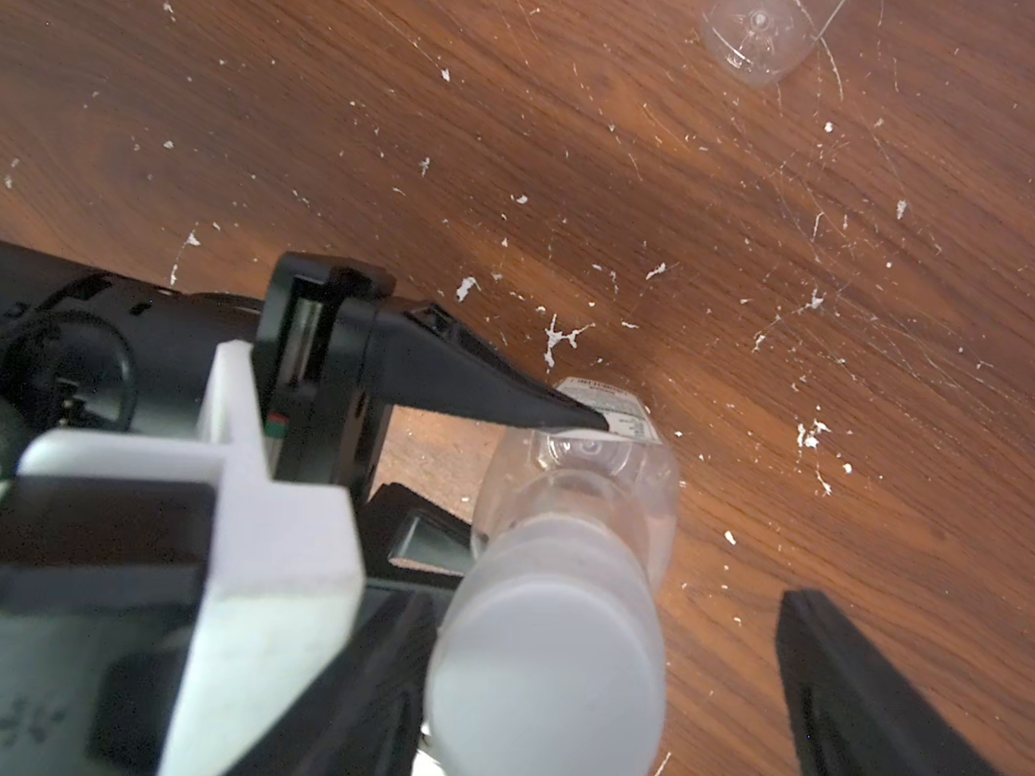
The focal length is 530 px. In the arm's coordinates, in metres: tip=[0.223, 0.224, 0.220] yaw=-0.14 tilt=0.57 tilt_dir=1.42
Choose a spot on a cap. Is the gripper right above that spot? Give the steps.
Cap: pixel (543, 663)
Going straight down, the gripper lands at: (587, 620)
Offset right in the picture ≈ -0.008 m
Offset up in the picture ≈ -0.001 m
Picture right, in the arm's axes = (cos(yaw), sin(yaw)) = (cos(-0.14), sin(-0.14)) = (0.990, -0.140)
Picture up, in the arm's axes = (-sin(yaw), cos(yaw)) = (0.140, 0.990)
Move = offset right × picture right + offset up × picture up = -0.008 × (0.990, -0.140) + (-0.001) × (0.140, 0.990) = (-0.008, 0.000) m
Goal = tip + move = (0.223, 0.224) + (-0.008, 0.000) = (0.215, 0.224) m
Distance to move = √((-0.008)² + 0.000²) = 0.008 m
Lined up (within 0.02 m)? 0.008 < 0.02, so yes
